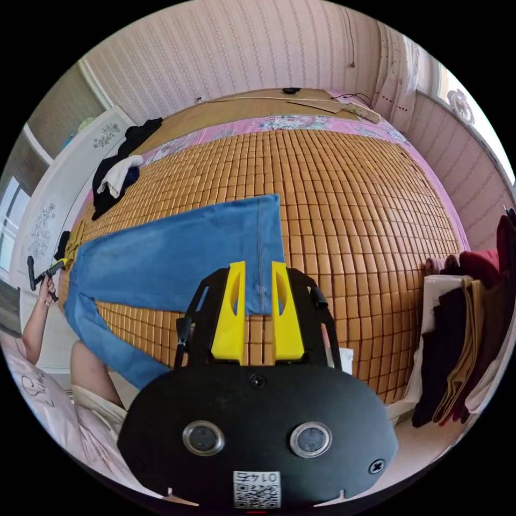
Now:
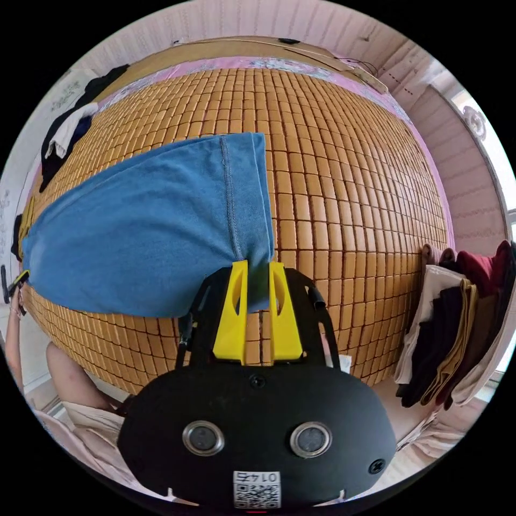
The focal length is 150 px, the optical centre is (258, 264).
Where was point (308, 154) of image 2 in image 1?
[302, 204]
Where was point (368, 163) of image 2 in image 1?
[357, 199]
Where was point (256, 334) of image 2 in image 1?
[259, 338]
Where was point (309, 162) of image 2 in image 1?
[303, 210]
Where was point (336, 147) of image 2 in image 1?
[326, 193]
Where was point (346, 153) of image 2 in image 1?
[336, 196]
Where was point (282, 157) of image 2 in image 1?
[282, 209]
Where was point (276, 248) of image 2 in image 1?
hidden
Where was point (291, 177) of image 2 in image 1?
[288, 223]
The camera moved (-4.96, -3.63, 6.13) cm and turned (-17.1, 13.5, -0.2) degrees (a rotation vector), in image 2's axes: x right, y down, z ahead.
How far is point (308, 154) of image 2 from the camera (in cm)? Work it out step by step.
Same point in image 1: (302, 204)
Lens distortion: too large to triangulate
Estimated depth ~ 18.7 cm
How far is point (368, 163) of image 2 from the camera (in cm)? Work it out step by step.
Same point in image 1: (357, 199)
Lens distortion: too large to triangulate
Estimated depth ~ 19.4 cm
